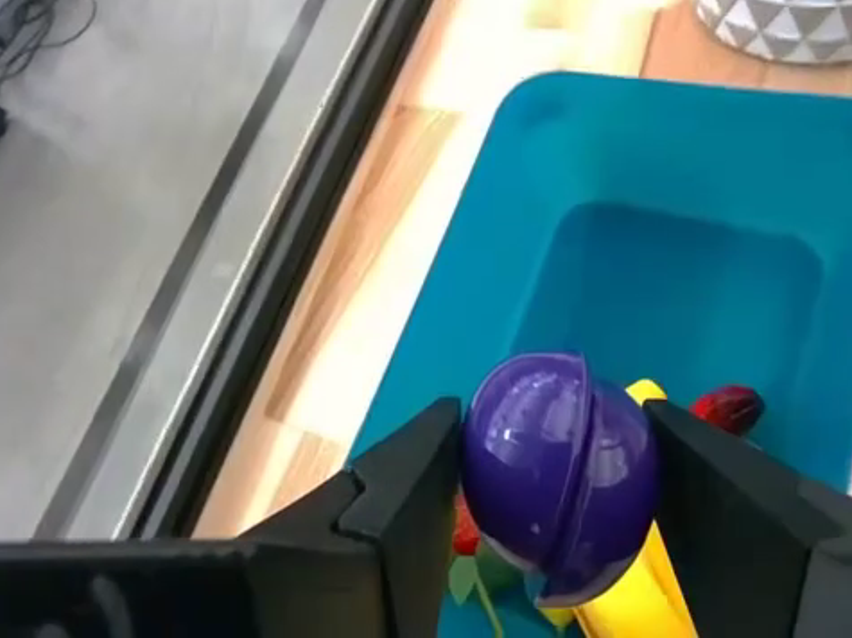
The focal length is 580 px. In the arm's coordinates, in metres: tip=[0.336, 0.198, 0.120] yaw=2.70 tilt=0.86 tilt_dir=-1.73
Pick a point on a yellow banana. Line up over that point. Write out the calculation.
Yellow banana: pixel (641, 594)
Where the gripper would land: (553, 422)
Error right in the image ≈ 0.004 m
Error up in the image ≈ -0.028 m
Image right, in the arm's axes = (cos(yaw), sin(yaw)) = (cos(2.70), sin(2.70)) = (-0.904, 0.427)
Image up, in the arm's axes = (-sin(yaw), cos(yaw)) = (-0.427, -0.904)
Move = error right · image right + error up · image up = 0.004 · (-0.904, 0.427) + (-0.028) · (-0.427, -0.904) = (0.008, 0.027) m
Target = tip + move = (0.336, 0.198) + (0.008, 0.027) = (0.344, 0.225) m
Length of the move = √(0.008² + 0.027²) = 0.028 m
Lined up before the move (within 0.02 m)? 0.028 ≥ 0.02, so no
